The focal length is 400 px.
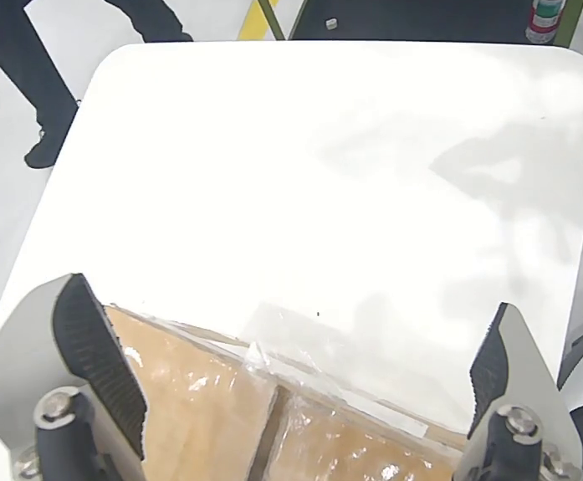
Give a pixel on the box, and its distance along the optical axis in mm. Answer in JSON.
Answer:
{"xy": [313, 446], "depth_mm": 162}

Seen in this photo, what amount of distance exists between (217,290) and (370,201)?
0.561 ft

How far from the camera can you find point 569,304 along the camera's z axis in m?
0.296

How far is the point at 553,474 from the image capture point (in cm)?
7.4

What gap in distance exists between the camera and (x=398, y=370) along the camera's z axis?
319 millimetres

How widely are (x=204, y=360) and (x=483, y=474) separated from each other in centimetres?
14.9

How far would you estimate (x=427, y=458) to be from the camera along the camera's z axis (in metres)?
0.146

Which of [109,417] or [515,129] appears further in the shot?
[515,129]

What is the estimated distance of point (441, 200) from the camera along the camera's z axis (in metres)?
0.359

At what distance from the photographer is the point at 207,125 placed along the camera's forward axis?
1.557 feet

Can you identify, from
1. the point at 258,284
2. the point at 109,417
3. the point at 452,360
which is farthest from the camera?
the point at 258,284

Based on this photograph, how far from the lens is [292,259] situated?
0.384 m

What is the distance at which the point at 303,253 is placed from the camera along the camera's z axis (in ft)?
1.255

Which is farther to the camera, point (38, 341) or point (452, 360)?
point (452, 360)

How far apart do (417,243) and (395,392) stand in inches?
5.12

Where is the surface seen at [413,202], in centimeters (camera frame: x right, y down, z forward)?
(11.1, -3.4, 36.6)

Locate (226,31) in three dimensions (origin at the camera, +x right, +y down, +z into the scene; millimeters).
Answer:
(-232, -740, 1494)

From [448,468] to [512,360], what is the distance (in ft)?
0.241
